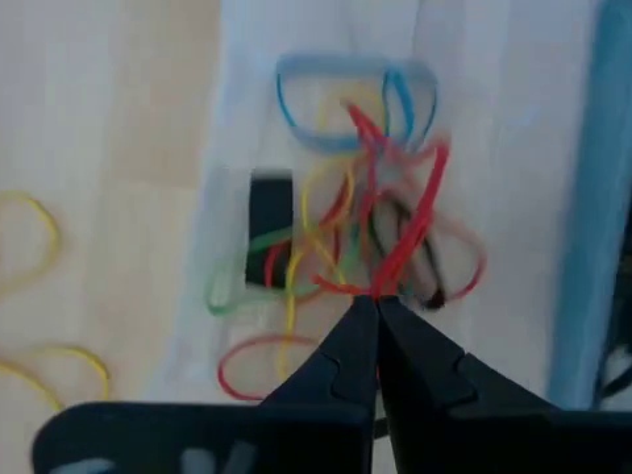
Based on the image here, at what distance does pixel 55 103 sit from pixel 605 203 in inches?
10.57

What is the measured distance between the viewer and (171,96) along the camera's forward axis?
0.670ft

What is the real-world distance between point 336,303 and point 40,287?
0.14 meters

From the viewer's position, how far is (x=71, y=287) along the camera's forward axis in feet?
0.66

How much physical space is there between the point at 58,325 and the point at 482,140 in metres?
0.22

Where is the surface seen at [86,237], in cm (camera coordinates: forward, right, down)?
(20.1, -10.8, 0.0)

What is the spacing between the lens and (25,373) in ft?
0.65

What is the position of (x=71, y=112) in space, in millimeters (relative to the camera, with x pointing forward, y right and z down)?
(202, -115, -59)

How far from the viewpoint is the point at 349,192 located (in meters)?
0.20

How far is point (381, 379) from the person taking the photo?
90mm

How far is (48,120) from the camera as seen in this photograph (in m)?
0.20

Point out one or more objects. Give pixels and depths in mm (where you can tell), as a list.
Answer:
- small black block [269, 228]: 195 mm
- red rubber band [424, 198]

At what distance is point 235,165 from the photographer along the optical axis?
20.5 cm

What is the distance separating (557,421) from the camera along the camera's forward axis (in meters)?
0.03

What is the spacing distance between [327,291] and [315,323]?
1.7 centimetres
